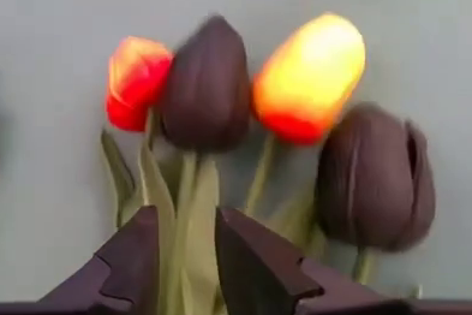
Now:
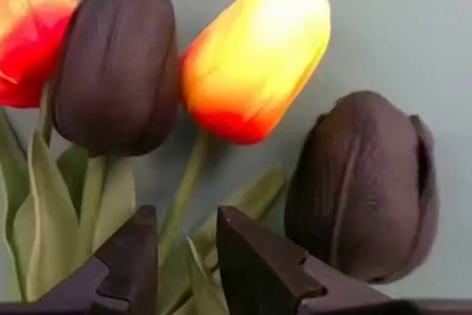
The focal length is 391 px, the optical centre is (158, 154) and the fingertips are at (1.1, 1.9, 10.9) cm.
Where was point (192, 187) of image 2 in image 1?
[263, 182]
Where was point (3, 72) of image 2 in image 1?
[122, 99]
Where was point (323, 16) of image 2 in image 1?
[357, 42]
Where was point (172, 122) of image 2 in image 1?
[246, 127]
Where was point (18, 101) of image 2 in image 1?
[129, 124]
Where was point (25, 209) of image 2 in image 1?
[131, 208]
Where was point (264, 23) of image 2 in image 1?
[311, 51]
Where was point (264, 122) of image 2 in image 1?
[316, 124]
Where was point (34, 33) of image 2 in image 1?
[144, 73]
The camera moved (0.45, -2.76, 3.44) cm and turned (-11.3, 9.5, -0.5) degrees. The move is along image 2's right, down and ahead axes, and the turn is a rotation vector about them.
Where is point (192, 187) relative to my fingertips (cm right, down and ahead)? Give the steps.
Same point in image 1: (263, 182)
Lens distortion: small
With the camera's turn undone = (263, 182) rotated by (11.3, -9.5, 0.5) degrees = (196, 105)
Shift in y = 105 - 187 = -82 px
Pixels from centre = 105 - 154 = -49 px
Depth = (focal length * move down - pixels from centre * move ahead) / shift = (391 * (-2.76) - (-49) * 3.44) / (-82) = (-1079.16 - (-168.56)) / (-82) = -910.6 / (-82) = 11.1 cm
Right of the camera = (x - centre x) * depth / focal length = (192 - 158) * 11.1 / 391 = 1.0 cm
Down from the camera = (y - centre y) * depth / focal length = (187 - 154) * 11.1 / 391 = 0.9 cm
Offset = (right, down, depth) - fingertips = (1.0, 0.9, 11.1) - (1.1, 1.9, 10.9) = (-0.1, -1.0, 0.2) cm
Between the fingers? yes
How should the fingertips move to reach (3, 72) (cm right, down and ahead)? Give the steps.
Same point in image 1: (122, 99)
Lens distortion: small
With the camera's turn undone = (122, 99) rotated by (11.3, -9.5, 0.5) degrees = (52, 13)
Shift in y = 13 - 72 = -59 px
Pixels from centre = 13 - 154 = -141 px
Depth = (focal length * move down - pixels from centre * move ahead) / shift = (391 * (-2.76) - (-141) * 3.44) / (-59) = (-1079.16 - (-485.04)) / (-59) = -594.12 / (-59) = 10.1 cm
Right of the camera = (x - centre x) * depth / focal length = (3 - 158) * 10.1 / 391 = -4.0 cm
Down from the camera = (y - centre y) * depth / focal length = (72 - 154) * 10.1 / 391 = -2.1 cm
Offset = (right, down, depth) - fingertips = (-4.0, -2.1, 10.1) - (1.1, 1.9, 10.9) = (-5.1, -4.0, -0.8) cm
Between the fingers? no
